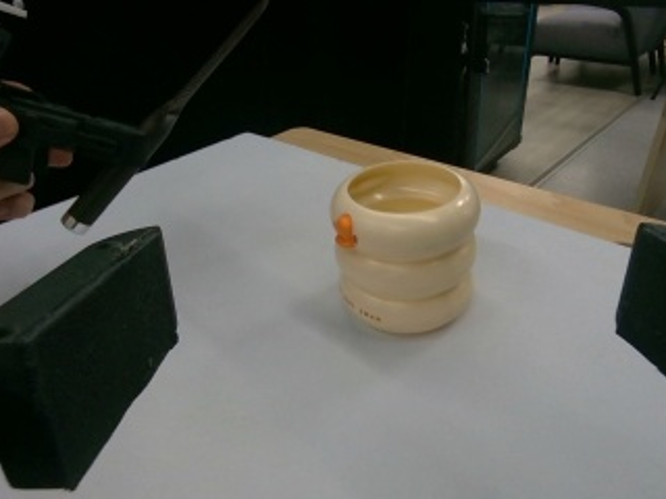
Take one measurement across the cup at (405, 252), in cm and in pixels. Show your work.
Physical size: about 12.8 cm
Endpoints: (405, 161), (405, 333)
Apparent size = 333 - 161 = 172 px
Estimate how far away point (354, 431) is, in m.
0.269
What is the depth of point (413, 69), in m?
1.468
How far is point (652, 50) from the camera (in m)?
2.939
